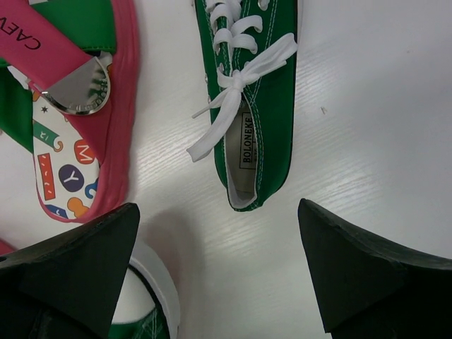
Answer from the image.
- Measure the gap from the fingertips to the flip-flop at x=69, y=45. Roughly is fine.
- 17 centimeters
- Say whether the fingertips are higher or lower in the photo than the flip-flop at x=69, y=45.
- Lower
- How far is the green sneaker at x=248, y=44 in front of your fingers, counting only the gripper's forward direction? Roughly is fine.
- 11 centimeters
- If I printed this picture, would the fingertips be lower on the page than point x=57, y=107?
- Yes
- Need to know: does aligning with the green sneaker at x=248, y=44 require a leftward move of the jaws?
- No
